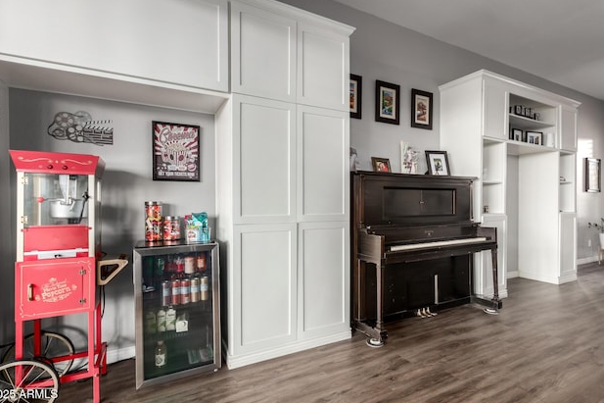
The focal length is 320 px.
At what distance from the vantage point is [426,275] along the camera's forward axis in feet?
11.2

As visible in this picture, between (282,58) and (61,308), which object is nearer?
(61,308)

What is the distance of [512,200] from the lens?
4966 mm

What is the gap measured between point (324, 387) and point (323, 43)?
2566 millimetres

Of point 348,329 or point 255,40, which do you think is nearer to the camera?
point 255,40

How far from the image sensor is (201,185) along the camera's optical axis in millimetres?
2668

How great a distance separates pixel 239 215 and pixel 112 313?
1208mm

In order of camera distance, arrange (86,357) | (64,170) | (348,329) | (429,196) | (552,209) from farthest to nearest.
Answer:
(552,209), (429,196), (348,329), (86,357), (64,170)

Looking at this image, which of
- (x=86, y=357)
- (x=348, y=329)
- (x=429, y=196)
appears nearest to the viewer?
(x=86, y=357)

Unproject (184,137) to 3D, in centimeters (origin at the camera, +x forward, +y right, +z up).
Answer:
(259, -95, 51)

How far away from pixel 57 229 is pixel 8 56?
96 centimetres

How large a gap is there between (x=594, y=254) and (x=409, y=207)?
571 centimetres

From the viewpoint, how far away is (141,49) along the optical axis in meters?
2.01

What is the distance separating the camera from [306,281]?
2.58 meters

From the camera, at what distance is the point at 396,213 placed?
10.1ft

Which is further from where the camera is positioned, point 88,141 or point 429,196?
point 429,196

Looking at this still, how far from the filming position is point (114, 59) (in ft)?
6.36

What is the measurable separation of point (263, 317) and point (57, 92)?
2150 mm

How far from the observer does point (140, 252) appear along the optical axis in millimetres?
2030

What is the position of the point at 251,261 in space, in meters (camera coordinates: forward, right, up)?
(2.36, -0.38, -0.44)

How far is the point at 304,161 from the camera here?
2563 mm

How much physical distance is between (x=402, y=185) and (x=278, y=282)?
4.97 ft

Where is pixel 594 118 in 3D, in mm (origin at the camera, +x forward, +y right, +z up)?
(6230, 5676, 1612)
